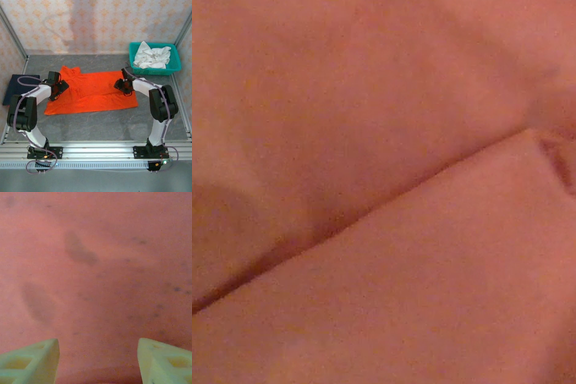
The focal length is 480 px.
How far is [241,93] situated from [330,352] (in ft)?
0.223

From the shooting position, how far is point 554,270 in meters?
0.141

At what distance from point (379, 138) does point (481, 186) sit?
32 mm

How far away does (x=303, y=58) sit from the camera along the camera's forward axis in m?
0.116

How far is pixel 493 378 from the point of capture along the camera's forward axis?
139 mm

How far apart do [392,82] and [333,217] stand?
3.7cm

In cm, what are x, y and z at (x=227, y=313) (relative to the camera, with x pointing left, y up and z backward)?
(3.7, -2.9, -11.8)

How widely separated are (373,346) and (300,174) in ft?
0.161

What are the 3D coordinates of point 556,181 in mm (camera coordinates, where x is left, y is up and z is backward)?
(-51, 3, -139)

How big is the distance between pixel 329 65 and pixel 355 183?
0.099 ft

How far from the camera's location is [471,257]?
134mm

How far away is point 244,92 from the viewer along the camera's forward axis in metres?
0.114

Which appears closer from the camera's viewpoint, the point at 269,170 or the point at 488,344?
the point at 269,170

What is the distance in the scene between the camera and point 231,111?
0.113 m

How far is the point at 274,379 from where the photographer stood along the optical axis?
12.2cm

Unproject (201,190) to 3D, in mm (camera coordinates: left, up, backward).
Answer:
(42, 0, -113)

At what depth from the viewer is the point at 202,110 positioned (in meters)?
0.112

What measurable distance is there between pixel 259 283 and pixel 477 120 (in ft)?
0.231

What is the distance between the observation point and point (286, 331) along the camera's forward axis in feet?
0.398

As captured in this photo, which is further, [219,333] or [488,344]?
[488,344]
